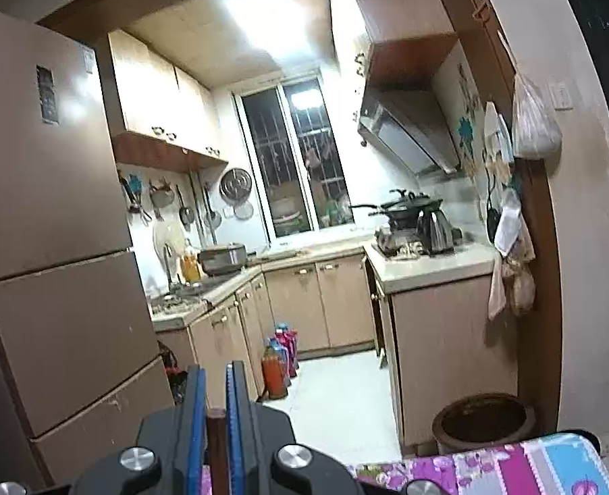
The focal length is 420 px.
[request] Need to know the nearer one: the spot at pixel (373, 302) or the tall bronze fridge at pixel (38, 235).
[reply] The tall bronze fridge at pixel (38, 235)
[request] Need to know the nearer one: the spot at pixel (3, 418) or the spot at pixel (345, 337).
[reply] The spot at pixel (3, 418)
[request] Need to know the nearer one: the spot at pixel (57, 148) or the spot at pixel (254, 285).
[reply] The spot at pixel (57, 148)
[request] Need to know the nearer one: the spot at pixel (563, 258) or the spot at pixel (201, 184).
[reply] The spot at pixel (563, 258)
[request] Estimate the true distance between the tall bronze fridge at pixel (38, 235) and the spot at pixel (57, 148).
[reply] 0.26 m
